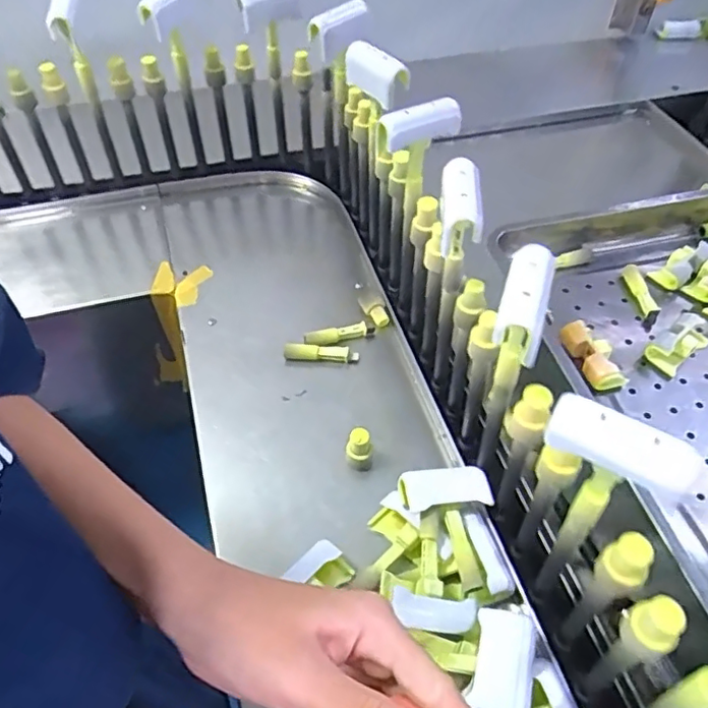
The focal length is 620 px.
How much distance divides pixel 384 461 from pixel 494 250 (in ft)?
0.855

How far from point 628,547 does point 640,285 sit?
15.93 inches

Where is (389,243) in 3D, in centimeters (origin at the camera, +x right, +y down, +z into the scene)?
(4.0, -12.5, 69.6)

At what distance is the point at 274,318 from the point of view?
0.726 meters

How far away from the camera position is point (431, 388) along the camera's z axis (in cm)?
64.5

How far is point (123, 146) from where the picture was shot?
79.1cm

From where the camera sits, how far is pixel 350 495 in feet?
1.908

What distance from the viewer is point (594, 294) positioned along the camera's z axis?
27.04 inches

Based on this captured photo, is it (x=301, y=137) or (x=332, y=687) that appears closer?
(x=332, y=687)

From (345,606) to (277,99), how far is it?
26.49 inches

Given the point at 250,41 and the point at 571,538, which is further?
the point at 250,41

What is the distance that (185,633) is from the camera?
0.273 meters

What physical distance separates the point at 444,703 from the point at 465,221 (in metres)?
0.306

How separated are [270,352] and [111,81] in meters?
0.378

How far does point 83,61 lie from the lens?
2.257 feet

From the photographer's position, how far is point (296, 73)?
74.3cm

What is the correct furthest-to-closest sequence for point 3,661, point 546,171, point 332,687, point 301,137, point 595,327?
point 546,171 → point 301,137 → point 595,327 → point 332,687 → point 3,661

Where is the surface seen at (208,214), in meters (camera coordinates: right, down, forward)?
(-0.208, -0.200, 0.888)

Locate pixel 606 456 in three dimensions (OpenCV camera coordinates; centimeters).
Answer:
(13.3, 5.4, 32.1)

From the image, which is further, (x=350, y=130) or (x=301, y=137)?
(x=301, y=137)

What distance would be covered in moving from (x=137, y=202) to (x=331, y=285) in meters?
0.298

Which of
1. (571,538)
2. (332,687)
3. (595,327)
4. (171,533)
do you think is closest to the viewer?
(332,687)

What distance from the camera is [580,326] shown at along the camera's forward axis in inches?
24.27
